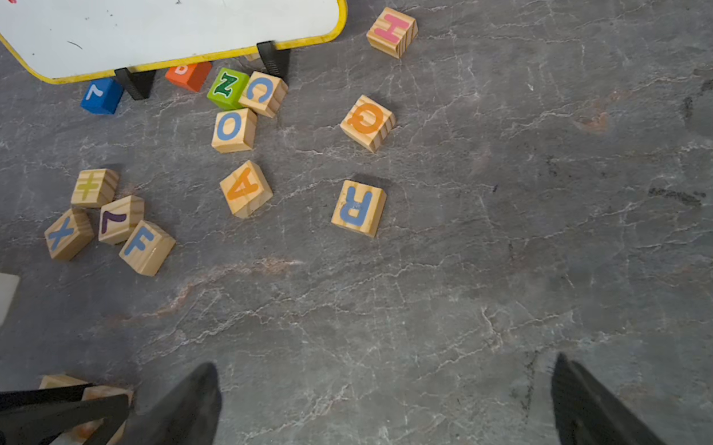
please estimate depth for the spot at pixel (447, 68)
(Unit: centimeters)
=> Estimated at 28.2 cm.
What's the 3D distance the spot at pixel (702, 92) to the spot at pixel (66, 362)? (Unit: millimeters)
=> I'd say 486 mm.
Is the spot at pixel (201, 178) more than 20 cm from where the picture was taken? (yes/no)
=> Yes.
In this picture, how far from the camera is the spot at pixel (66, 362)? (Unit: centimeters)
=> Roughly 32.8 cm from the viewpoint.
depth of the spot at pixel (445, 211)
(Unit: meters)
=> It's roughly 0.258 m from the lens.
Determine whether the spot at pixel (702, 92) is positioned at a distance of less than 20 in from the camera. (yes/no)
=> Yes.
